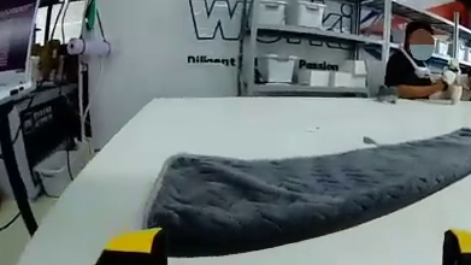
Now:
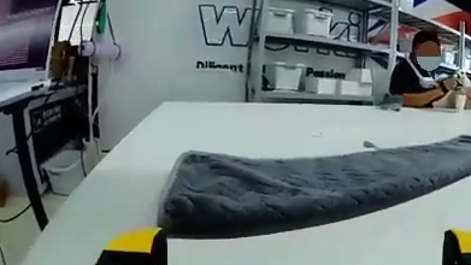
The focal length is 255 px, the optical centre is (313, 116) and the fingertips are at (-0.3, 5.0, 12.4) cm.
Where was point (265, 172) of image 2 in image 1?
[259, 176]
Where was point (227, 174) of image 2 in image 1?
[217, 179]
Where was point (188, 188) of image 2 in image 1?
[175, 198]
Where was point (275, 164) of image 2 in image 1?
[269, 165]
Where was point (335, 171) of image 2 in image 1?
[334, 172]
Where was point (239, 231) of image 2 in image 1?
[233, 246]
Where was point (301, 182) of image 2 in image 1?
[299, 186]
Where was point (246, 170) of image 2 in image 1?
[238, 174]
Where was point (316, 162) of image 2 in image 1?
[313, 161]
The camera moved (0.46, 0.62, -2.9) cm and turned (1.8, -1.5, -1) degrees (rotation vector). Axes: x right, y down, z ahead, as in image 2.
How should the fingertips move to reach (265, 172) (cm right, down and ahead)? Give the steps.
Same point in image 1: (259, 176)
Lens distortion: small
Without the rotation = (259, 176) rotated by (-1.8, 1.5, 1) degrees = (264, 183)
Parallax in y = 183 − 172 = 11 px
Pixels from centre = 183 − 116 = 67 px
Depth = (focal length × move down − pixels from centre × move ahead) / parallax = (255 × 0.62 − 67 × (-2.9)) / 11 = (158.1 − (-194.3)) / 11 = 352.4 / 11 = 32.0 cm
Right of the camera ≈ -6.2 cm
Down from the camera ≈ 7.3 cm
From the fingertips = (right, down, depth) − fingertips = (-6.2, 7.3, 32.0) − (-0.3, 5.0, 12.4) = (-5.9, 2.3, 19.6) cm
Between the fingers? no
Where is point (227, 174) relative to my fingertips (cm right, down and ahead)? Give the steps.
Same point in image 1: (217, 179)
Lens distortion: too large to triangulate
Depth by eye ≈ 29.4 cm
Right of the camera ≈ -10.6 cm
Down from the camera ≈ 7.0 cm
From the fingertips = (right, down, depth) − fingertips = (-10.6, 7.0, 29.4) − (-0.3, 5.0, 12.4) = (-10.3, 2.0, 17.0) cm
Between the fingers? no
